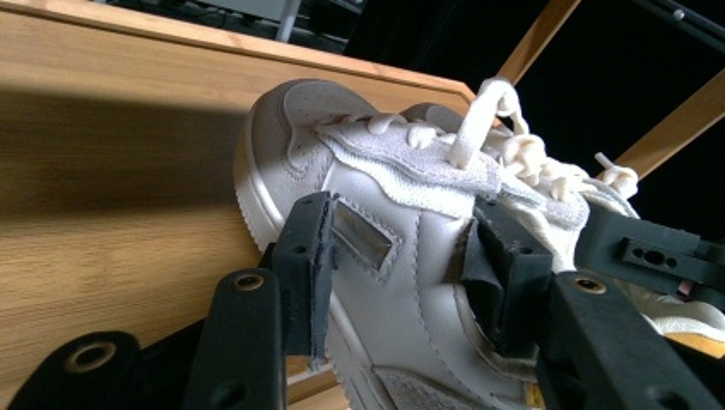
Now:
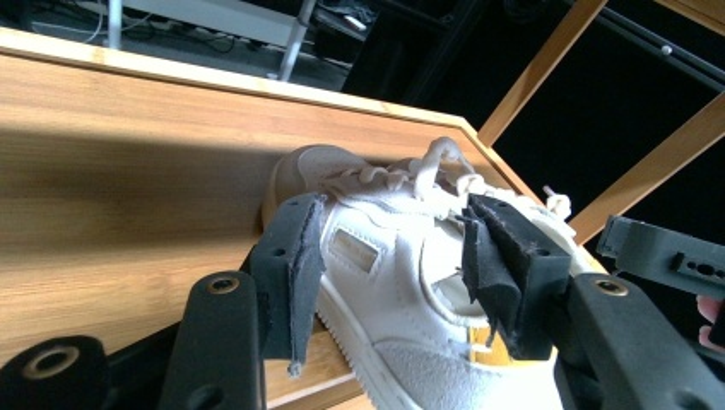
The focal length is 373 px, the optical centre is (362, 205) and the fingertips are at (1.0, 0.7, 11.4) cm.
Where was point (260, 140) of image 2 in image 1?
[234, 100]
